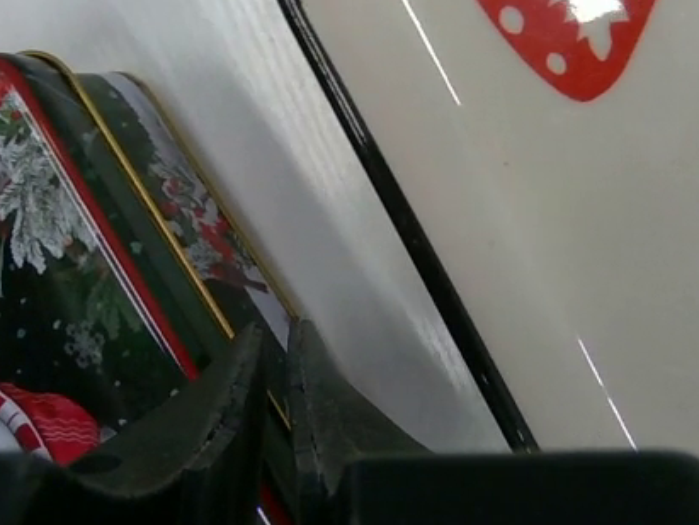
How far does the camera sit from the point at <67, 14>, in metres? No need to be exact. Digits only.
0.19
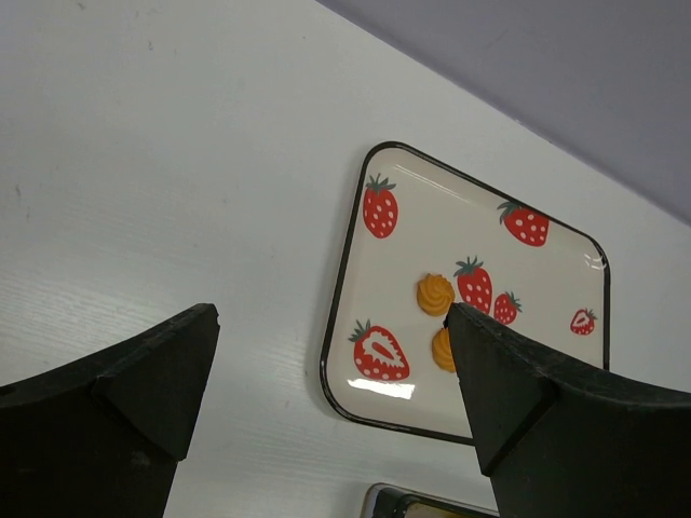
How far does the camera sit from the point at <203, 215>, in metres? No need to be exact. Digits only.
0.33
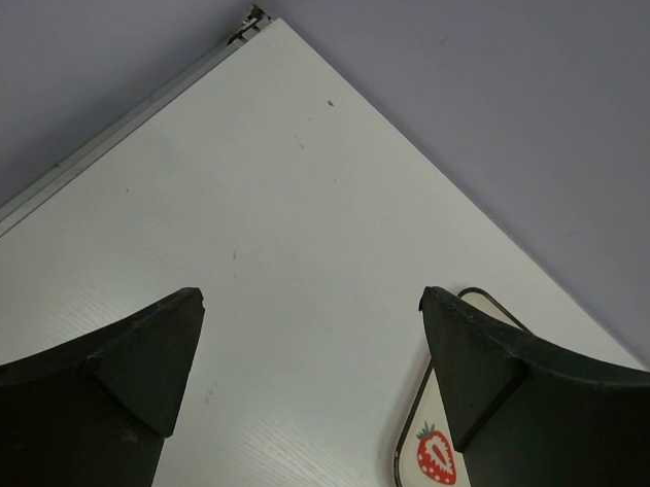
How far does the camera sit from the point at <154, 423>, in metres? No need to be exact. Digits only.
0.11
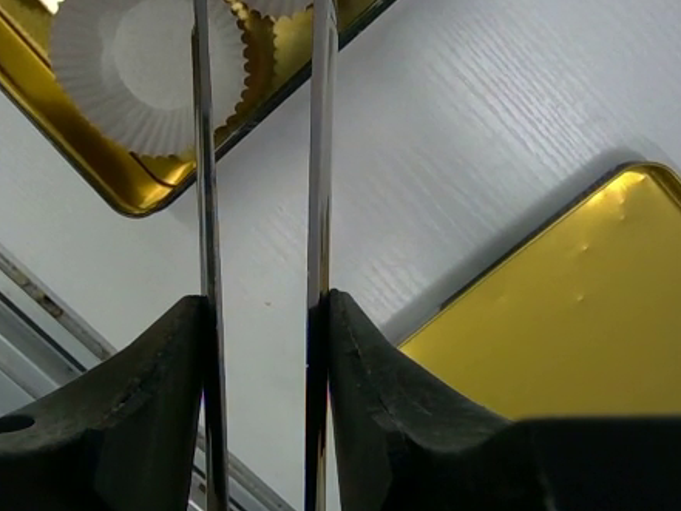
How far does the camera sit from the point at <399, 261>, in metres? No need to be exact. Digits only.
0.29
